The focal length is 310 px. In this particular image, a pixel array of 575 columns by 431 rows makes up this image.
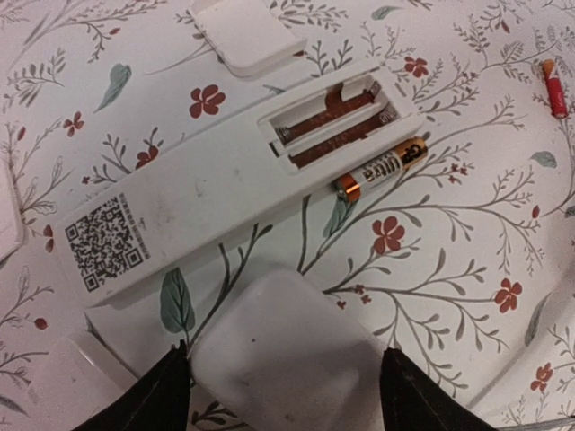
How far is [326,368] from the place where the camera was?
0.091 meters

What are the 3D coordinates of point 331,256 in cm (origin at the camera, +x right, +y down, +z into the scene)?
(1.8, 1.7, 11.7)

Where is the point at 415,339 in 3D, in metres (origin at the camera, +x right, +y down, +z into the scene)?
(0.055, 0.054, 0.113)

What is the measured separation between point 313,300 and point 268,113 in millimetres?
65

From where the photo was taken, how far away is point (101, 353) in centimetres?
9.4

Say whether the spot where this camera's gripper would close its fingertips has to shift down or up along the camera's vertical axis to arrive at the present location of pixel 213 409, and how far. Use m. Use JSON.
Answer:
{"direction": "down", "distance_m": 0.028}

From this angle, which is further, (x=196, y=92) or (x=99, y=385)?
(x=196, y=92)

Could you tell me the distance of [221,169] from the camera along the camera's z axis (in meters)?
0.098

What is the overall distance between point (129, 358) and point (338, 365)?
83 mm

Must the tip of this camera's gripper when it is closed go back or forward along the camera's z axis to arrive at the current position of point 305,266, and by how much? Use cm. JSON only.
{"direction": "forward", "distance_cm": 2.2}

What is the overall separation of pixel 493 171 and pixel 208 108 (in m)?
0.139

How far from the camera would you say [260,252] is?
11.6 cm

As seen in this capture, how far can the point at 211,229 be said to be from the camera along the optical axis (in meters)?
0.095

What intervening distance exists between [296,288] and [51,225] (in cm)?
11.3

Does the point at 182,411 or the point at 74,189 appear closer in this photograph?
the point at 182,411

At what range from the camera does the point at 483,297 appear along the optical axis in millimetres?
117

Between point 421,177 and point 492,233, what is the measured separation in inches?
1.82

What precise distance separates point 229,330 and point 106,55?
0.478 feet

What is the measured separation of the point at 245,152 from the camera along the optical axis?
0.328 feet

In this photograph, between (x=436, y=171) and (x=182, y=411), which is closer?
(x=182, y=411)

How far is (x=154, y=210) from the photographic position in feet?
0.311

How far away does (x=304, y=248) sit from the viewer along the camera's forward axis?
0.383 feet

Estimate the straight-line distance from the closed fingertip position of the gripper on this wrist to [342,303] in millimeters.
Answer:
34

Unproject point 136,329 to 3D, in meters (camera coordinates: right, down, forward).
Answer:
(-0.060, 0.048, 0.108)

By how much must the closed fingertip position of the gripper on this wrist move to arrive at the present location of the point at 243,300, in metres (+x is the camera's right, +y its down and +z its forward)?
(-0.014, -0.023, 0.001)
